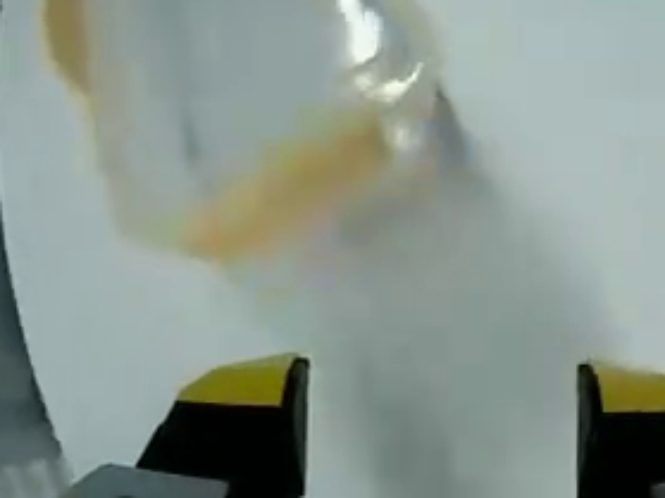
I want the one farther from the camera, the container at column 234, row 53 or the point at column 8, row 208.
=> the point at column 8, row 208
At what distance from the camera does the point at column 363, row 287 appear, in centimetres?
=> 19.2 centimetres
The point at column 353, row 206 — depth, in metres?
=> 0.195 metres
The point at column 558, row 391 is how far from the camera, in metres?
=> 0.166 metres
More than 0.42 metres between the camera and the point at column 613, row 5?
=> no
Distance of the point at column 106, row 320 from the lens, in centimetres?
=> 23.1 centimetres
